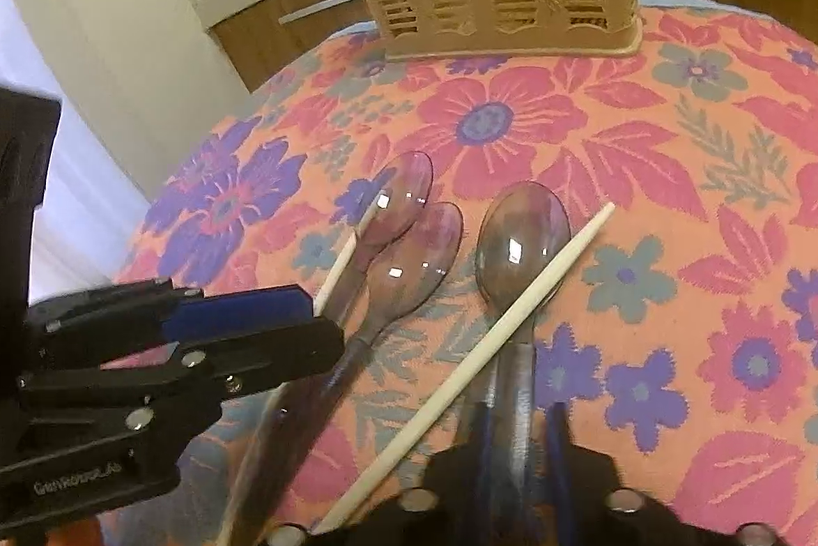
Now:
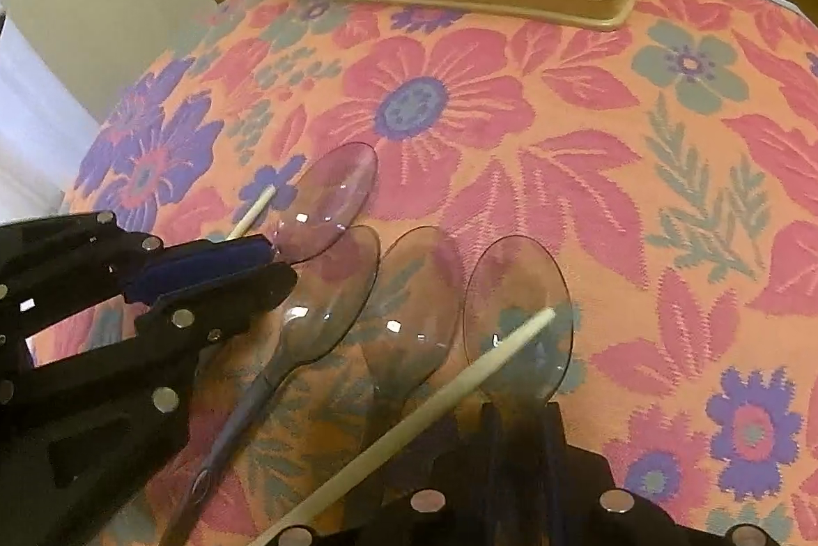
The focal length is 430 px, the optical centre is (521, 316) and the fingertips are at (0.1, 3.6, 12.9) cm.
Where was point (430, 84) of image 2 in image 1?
[496, 106]
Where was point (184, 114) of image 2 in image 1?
[261, 156]
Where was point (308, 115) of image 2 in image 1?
[391, 140]
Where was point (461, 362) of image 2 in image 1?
[569, 290]
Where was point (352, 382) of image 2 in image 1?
[470, 323]
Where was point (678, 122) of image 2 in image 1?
[699, 109]
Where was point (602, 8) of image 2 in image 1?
[619, 39]
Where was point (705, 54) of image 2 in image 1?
[707, 61]
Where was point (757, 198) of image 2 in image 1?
[774, 151]
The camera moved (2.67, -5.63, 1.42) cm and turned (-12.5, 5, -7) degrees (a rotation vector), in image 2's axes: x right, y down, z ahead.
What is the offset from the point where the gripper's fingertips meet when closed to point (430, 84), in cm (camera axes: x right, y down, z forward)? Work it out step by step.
Match in image 1: (496, 106)
Lens distortion: significant, but it mostly cancels in the depth
Without the rotation = (496, 106) rotated by (12.5, -5, 7) degrees = (488, -33)
Parallax in y = -33 - 84 = -117 px
Pixels from centre = -33 - 316 = -349 px
Depth = (focal length * move down - pixels from centre * move ahead) / parallax = (430 * (-5.63) - (-349) * 1.42) / (-117) = (-2420.9 - (-495.58)) / (-117) = -1925.32 / (-117) = 16.5 cm
Right of the camera: about -4.0 cm
Down from the camera: about -10.2 cm
From the fingertips = (right, down, depth) - fingertips = (-4.0, -10.2, 16.5) - (0.1, 3.6, 12.9) = (-4.1, -13.8, 3.6) cm
Would closing now pinch that exact spot? no
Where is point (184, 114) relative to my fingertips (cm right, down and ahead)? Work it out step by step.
Match in image 1: (261, 156)
Lens distortion: too large to triangulate
Depth: about 18.0 cm
Right of the camera: about -20.7 cm
Down from the camera: about -12.4 cm
From the fingertips = (right, down, depth) - fingertips = (-20.7, -12.4, 18.0) - (0.1, 3.6, 12.9) = (-20.8, -16.0, 5.1) cm
Would closing now pinch that exact spot? no
